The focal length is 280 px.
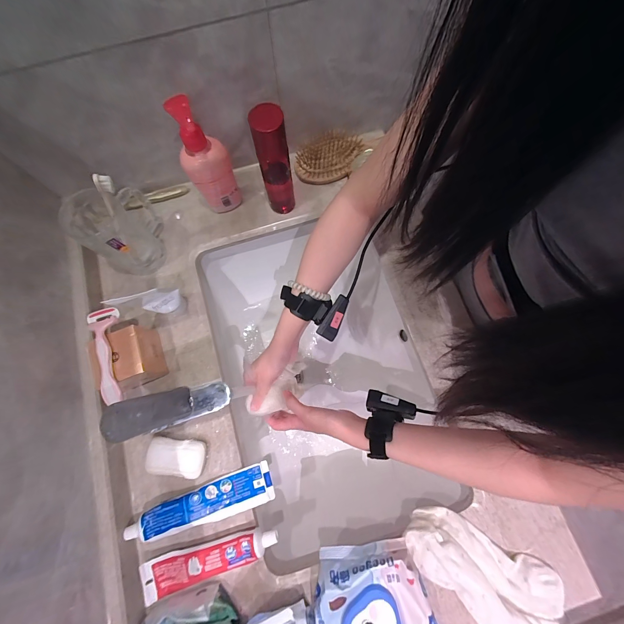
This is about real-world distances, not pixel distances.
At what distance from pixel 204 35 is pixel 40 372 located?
0.460 m

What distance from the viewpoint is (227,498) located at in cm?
39.3

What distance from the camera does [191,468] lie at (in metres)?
0.392

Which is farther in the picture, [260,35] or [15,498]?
[260,35]

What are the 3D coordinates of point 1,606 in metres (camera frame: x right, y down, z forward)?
(-0.274, 0.260, 0.247)

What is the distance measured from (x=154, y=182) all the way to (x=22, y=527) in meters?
0.515

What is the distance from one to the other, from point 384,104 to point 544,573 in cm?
75.0

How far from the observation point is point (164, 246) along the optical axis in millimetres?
501

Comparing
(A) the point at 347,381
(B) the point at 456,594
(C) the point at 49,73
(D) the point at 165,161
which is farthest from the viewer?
(A) the point at 347,381

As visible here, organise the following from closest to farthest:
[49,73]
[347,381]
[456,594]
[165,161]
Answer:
[49,73] < [456,594] < [165,161] < [347,381]

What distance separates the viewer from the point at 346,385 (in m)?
0.590

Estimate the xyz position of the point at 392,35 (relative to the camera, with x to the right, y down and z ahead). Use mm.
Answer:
(115, -392, 398)

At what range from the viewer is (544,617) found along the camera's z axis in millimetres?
359

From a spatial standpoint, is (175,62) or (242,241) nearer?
(175,62)

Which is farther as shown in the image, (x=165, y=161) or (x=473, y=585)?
(x=165, y=161)

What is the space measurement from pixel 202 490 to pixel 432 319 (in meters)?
0.430

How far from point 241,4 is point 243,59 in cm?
5.8

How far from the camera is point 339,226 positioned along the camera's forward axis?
14.19 inches

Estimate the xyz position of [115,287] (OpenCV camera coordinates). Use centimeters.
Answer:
(-34.4, -4.2, 49.1)

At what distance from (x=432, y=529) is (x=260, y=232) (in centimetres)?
52.0

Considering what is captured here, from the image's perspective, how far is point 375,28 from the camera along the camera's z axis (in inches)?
15.04

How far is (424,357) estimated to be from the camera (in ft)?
1.460

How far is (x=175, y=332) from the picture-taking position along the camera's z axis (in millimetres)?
464
